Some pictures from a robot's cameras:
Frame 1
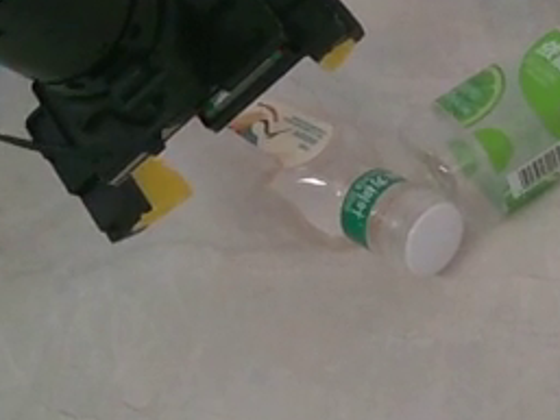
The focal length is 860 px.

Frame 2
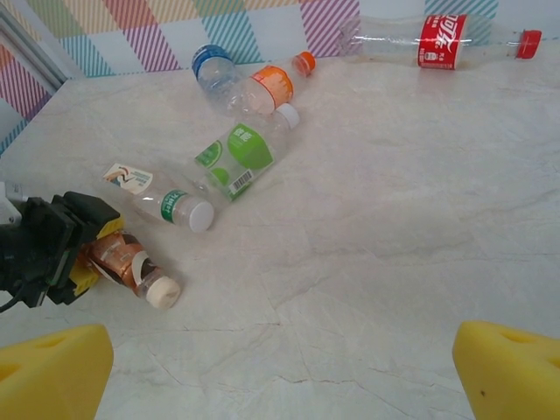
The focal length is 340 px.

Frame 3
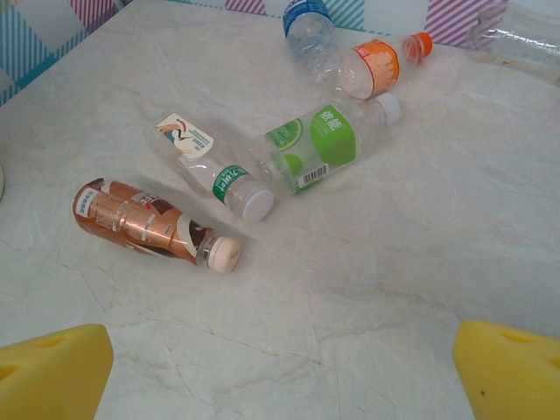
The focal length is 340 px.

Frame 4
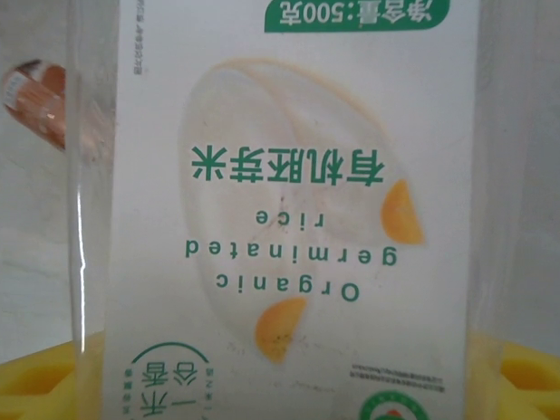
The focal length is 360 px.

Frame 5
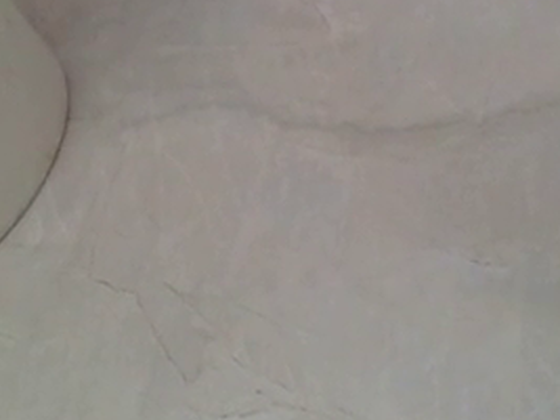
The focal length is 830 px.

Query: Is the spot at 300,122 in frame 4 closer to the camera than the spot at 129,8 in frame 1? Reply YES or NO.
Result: YES.
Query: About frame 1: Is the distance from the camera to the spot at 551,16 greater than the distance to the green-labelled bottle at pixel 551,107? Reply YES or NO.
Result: YES.
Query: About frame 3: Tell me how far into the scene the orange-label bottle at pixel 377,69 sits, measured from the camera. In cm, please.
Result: Roughly 37.5 cm.
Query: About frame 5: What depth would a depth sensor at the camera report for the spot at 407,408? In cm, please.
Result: Roughly 33.8 cm.
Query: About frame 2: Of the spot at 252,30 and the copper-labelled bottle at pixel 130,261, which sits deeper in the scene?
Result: The spot at 252,30.
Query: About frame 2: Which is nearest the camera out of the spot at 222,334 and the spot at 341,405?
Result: The spot at 341,405.
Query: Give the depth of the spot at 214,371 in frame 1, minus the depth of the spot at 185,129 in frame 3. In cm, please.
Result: 8.7 cm.
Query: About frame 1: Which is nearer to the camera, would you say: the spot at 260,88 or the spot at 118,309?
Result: The spot at 260,88.
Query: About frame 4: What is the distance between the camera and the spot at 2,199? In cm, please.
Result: Roughly 31.7 cm.
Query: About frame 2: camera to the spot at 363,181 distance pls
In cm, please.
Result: Roughly 39.4 cm.
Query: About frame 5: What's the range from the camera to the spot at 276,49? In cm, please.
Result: Roughly 47.3 cm.
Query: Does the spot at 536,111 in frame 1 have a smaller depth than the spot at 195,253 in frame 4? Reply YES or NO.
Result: NO.
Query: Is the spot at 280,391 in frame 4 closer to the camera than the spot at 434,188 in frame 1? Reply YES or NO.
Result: YES.
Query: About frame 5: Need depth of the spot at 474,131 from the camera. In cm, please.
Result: Roughly 39.0 cm.
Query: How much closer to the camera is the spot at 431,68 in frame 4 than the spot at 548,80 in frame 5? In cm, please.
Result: 33.1 cm.
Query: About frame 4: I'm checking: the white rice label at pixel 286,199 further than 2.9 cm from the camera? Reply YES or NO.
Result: YES.
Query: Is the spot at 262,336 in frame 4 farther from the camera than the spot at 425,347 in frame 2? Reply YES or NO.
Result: NO.
